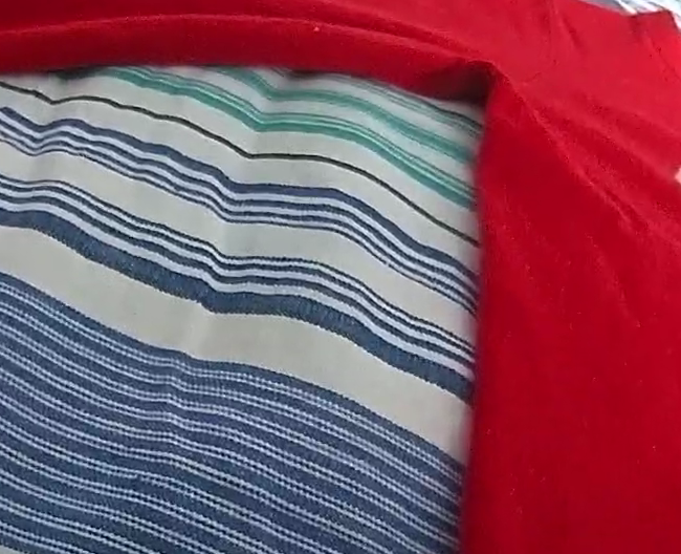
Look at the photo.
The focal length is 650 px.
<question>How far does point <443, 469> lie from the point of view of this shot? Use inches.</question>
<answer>5.1 inches</answer>
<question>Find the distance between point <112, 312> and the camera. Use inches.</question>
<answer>5.4 inches</answer>
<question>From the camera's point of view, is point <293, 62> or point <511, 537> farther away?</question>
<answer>Point <293, 62></answer>
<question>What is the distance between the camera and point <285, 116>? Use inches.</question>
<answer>7.7 inches</answer>
